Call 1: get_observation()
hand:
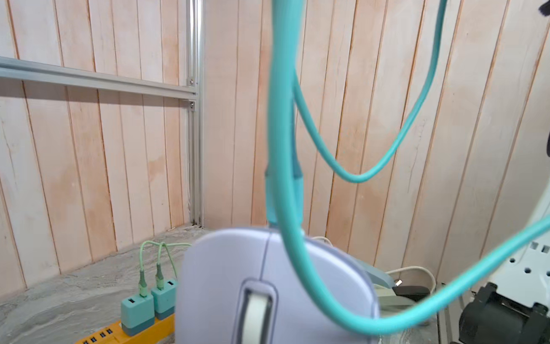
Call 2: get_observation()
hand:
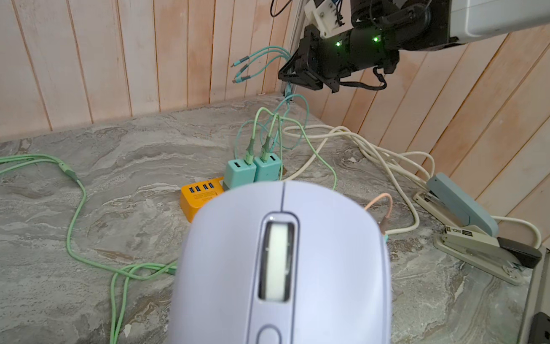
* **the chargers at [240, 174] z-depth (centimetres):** 39.7
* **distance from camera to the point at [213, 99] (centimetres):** 73.7
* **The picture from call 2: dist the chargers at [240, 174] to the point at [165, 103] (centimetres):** 34.8
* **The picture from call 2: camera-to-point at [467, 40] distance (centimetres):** 33.9
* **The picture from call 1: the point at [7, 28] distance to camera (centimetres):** 49.3
